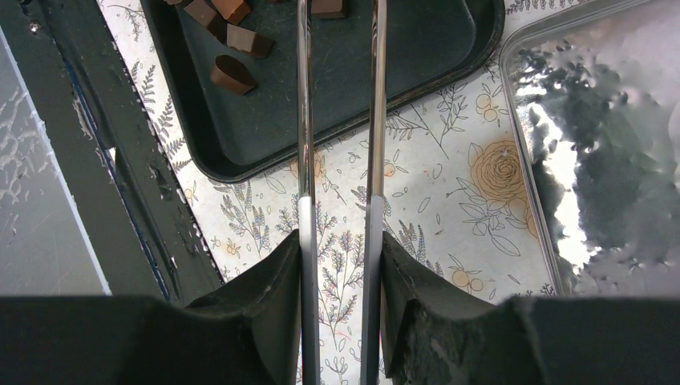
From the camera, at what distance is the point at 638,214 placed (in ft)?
0.663

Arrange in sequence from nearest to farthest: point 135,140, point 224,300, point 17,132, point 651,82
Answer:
point 224,300 → point 651,82 → point 135,140 → point 17,132

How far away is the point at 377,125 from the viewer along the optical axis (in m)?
0.123

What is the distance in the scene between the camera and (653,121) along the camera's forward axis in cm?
19.9

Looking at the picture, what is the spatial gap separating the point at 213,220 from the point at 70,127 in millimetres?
191

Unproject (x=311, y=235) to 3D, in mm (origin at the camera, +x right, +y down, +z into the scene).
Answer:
(-11, 13, 119)

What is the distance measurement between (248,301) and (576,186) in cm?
21.5

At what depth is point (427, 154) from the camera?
0.241 m

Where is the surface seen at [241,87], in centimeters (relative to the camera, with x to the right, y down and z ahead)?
(-7.9, -8.5, 27.0)

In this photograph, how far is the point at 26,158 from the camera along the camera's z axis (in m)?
0.365

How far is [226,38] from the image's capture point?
286 millimetres

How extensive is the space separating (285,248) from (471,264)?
15.9 cm

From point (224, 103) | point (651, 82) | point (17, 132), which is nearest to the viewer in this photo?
point (651, 82)

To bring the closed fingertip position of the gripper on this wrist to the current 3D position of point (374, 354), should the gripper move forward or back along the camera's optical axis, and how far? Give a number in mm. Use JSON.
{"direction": "back", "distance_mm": 36}

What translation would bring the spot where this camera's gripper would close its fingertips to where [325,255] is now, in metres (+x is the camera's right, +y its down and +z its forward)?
(-0.013, 0.027, 0.117)

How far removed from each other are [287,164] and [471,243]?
0.148 m

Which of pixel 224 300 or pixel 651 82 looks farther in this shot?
pixel 651 82

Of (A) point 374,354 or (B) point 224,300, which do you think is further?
(A) point 374,354

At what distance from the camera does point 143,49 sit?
0.317 m

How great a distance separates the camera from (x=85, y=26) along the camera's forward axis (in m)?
0.339

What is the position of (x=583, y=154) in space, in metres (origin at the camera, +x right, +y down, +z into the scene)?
(0.147, -0.026, 0.210)

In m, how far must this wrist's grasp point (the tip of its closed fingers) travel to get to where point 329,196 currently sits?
0.116

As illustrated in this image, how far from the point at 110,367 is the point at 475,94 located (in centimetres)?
24.3

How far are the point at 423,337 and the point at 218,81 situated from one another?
256 millimetres

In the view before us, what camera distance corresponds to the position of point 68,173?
1.135 ft

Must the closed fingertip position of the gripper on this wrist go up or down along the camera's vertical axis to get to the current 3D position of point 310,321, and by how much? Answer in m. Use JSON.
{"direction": "down", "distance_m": 0.024}

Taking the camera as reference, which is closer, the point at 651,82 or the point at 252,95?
the point at 651,82
